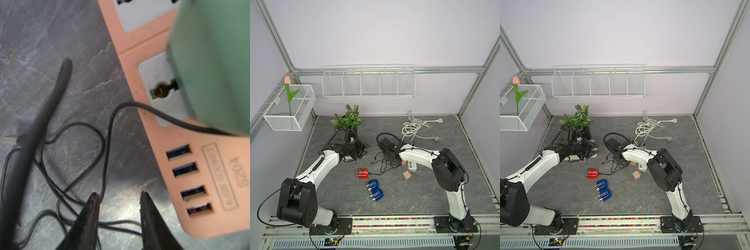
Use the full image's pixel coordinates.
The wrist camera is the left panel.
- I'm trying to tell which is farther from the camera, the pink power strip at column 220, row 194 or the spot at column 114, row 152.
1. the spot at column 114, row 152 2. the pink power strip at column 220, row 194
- 1
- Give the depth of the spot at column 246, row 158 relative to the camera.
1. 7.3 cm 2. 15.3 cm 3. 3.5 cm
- 1
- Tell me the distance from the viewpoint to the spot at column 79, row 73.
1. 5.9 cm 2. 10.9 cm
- 2
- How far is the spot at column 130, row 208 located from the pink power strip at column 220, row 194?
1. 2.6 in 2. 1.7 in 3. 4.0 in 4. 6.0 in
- 1
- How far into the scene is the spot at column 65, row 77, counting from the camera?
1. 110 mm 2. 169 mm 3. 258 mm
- 1
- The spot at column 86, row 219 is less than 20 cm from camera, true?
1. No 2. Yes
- 2
